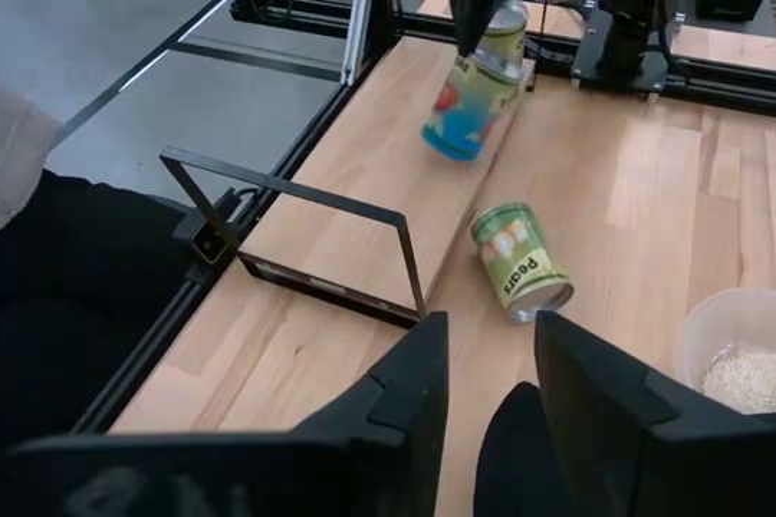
How far to the side of the end effector does the green-labelled can @ (x=532, y=286) lie? (in centimetres) It comes to 6.0 cm right.
What is the Euclidean distance from the gripper fingertips to the tomato can @ (x=477, y=94)? (in centimetres) The gap is 36.9 cm.
If the gripper moves 20 cm in the direction it points, is it still short of the green-labelled can @ (x=532, y=286), or not? Yes or no? Yes.
